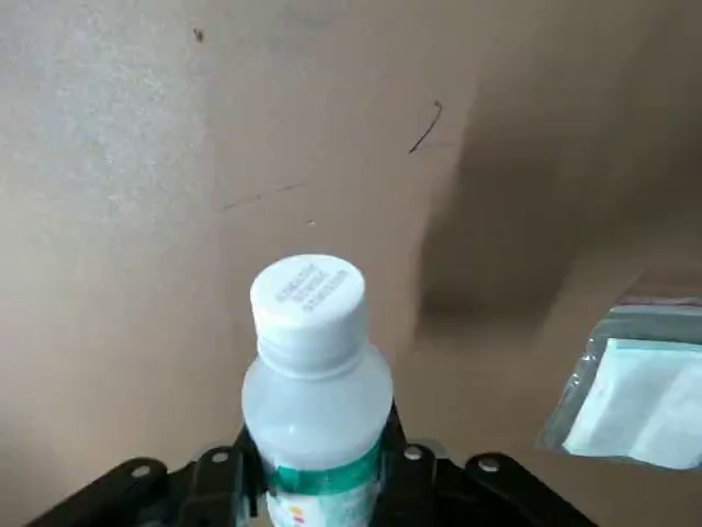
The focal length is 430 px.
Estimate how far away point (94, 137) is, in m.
0.173
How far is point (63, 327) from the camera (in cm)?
24.5
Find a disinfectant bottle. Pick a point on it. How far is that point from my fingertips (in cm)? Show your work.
Where the fingertips would meet: pixel (329, 414), depth ≈ 15.6 cm
Disinfectant bottle: pixel (318, 384), depth ≈ 10.6 cm
Ahead = object depth − fingertip depth = 10.6 − 15.6 = -5.0 cm
Right of the fingertips ≈ 0.0 cm
Down from the fingertips ≈ -2.5 cm
Total distance = √(ahead² + right² + down²) = √((-5.0)² + 0.0² + (-2.5)²) = 5.6 cm
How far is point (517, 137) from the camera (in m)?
0.152
